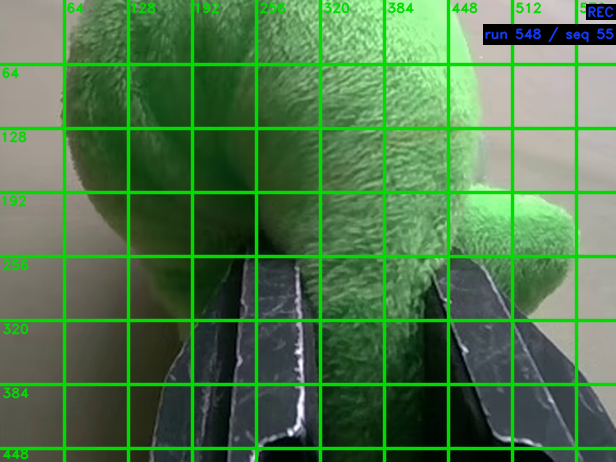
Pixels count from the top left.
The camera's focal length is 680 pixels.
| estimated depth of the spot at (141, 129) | 87 millimetres |
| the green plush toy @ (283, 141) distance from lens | 79 millimetres |
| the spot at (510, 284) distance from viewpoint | 96 millimetres |
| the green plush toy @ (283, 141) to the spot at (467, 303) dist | 28 millimetres |
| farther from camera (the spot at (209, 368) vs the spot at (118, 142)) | The spot at (118, 142) |
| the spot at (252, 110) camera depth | 81 millimetres |
